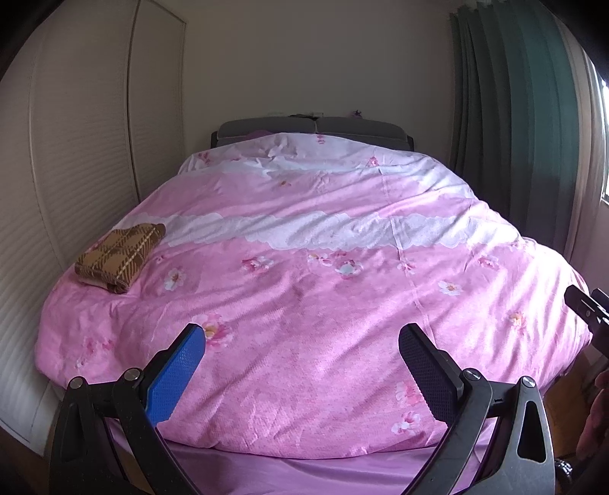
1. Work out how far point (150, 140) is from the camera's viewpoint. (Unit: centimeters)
Roughly 145.6 cm from the viewpoint.
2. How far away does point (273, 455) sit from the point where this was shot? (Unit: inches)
8.2 in or so.
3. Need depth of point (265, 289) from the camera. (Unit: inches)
The camera is 17.0 in from point (265, 289).
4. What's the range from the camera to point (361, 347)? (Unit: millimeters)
Depth: 325 mm.
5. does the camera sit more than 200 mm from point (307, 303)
yes
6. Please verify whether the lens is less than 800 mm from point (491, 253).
yes
